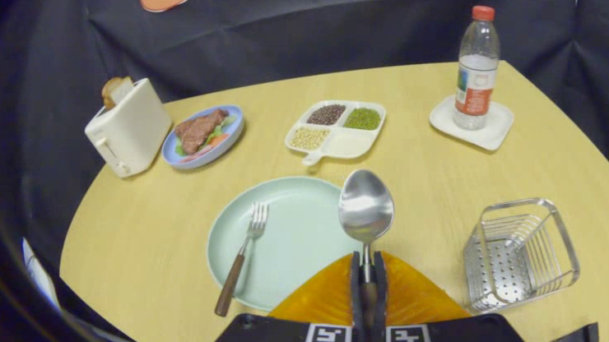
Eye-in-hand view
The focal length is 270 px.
From where the camera is, is the pale green plate the more distant one compared to pixel column 382, row 108?
Answer: Nope
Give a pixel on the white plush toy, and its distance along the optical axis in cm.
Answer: Not in the image
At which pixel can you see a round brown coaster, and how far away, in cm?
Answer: Round brown coaster not visible
